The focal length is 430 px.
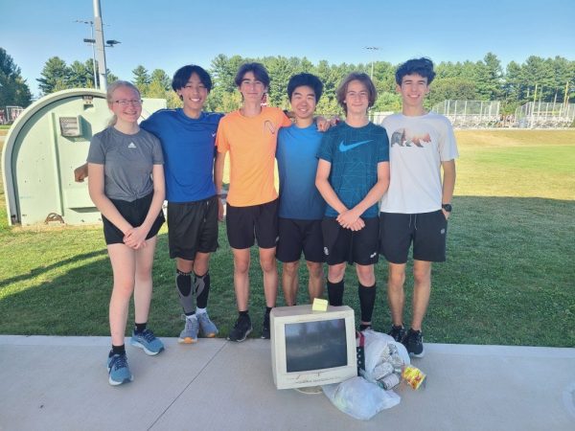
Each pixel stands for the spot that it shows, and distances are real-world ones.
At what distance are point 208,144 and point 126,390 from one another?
1785 millimetres

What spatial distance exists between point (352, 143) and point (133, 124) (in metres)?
1.51

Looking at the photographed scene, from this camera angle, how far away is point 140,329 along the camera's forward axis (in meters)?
3.30

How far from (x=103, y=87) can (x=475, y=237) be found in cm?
1039

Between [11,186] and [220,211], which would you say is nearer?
[220,211]

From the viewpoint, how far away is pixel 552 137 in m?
36.6

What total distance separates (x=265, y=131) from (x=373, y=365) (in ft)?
5.85

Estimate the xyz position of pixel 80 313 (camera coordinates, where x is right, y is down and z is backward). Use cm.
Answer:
(-191, 91, -400)

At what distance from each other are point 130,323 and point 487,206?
7879mm

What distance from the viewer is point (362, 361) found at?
9.39 ft

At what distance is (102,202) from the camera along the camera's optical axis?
2805mm

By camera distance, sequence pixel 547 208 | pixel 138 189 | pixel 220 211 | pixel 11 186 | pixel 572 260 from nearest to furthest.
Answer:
pixel 138 189 < pixel 220 211 < pixel 572 260 < pixel 11 186 < pixel 547 208

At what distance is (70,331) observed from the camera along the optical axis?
365 centimetres

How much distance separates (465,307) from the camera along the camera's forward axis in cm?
411

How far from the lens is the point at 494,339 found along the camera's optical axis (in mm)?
3488

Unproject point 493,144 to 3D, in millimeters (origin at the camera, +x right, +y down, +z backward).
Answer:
(15200, -5279, -32000)

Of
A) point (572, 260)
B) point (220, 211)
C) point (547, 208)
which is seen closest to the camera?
point (220, 211)

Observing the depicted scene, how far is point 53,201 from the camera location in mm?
7590

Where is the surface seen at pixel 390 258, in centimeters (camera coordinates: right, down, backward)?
(76, 32, -320)

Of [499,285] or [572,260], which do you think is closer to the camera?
[499,285]

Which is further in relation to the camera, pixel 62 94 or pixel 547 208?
pixel 547 208

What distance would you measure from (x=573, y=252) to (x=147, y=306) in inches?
220

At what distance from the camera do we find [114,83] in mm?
2895
